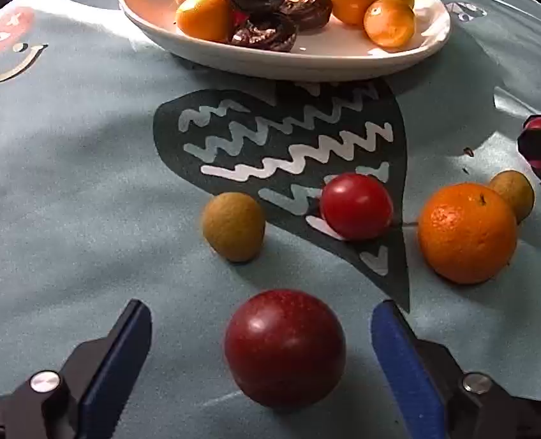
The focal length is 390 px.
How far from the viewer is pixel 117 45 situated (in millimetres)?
251

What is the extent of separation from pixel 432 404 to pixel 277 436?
0.227ft

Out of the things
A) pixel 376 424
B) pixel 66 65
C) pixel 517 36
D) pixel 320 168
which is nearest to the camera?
pixel 376 424

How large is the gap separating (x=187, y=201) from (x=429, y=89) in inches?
6.94

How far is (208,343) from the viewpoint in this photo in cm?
13.8

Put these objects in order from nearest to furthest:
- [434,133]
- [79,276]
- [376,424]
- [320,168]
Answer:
[376,424], [79,276], [320,168], [434,133]

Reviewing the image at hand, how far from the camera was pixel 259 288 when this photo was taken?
152 millimetres

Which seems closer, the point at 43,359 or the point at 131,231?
the point at 43,359

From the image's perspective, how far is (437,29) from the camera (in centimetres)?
24.8

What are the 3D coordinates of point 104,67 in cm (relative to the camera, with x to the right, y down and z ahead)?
(-11.2, -10.3, 23.5)

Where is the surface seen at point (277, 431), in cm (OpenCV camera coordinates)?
(0.3, 7.3, 12.1)

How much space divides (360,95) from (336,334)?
6.31 inches

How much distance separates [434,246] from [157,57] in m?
0.21

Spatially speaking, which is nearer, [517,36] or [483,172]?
[483,172]

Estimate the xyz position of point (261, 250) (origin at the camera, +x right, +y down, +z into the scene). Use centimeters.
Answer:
(-0.4, 1.3, 16.3)

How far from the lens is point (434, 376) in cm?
7.6

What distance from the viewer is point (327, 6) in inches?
9.91

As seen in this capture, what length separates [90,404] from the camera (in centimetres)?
6.7

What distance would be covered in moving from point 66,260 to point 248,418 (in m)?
0.10

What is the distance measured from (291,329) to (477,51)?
29.6 centimetres

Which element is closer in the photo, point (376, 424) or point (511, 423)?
point (511, 423)

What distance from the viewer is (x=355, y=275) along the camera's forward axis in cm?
15.8

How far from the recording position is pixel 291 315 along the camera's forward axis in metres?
0.11
